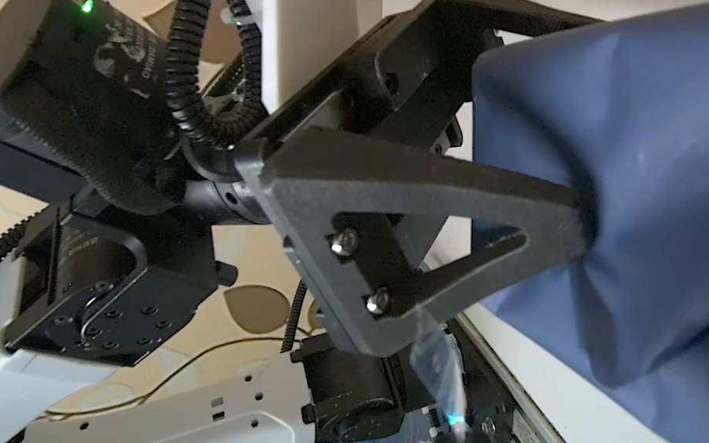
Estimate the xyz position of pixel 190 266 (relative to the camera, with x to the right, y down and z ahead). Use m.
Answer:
(-0.069, 0.017, 0.257)

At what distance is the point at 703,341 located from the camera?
86mm

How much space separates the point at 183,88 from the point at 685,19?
0.151 m

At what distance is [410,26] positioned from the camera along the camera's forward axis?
18.8cm

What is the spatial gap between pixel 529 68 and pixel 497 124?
0.020 metres

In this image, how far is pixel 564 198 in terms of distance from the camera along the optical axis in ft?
0.372

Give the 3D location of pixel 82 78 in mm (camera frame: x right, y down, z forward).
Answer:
(-86, -46, 191)

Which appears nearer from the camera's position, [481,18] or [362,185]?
[362,185]

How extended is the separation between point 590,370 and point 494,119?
2.60 inches

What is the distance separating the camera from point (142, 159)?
21.4cm

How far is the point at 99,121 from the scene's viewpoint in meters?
0.199

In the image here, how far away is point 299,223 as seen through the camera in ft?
0.468

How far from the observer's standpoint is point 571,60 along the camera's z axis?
0.352ft

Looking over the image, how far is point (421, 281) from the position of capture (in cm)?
15.5

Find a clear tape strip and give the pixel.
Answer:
(435, 363)

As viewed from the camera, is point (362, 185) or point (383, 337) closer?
point (362, 185)

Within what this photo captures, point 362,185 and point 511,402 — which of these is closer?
point 362,185

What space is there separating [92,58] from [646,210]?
18.0 cm
